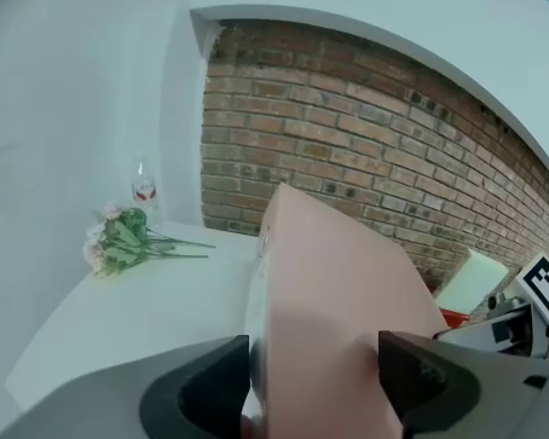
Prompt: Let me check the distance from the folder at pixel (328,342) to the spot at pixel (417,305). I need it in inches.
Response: 3.5 inches

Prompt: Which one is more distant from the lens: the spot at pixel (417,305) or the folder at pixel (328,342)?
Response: the spot at pixel (417,305)

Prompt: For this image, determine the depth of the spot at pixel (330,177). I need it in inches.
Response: 25.5 inches

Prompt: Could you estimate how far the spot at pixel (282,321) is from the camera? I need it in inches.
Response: 2.9 inches

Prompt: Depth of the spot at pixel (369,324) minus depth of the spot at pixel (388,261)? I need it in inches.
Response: -1.5 inches

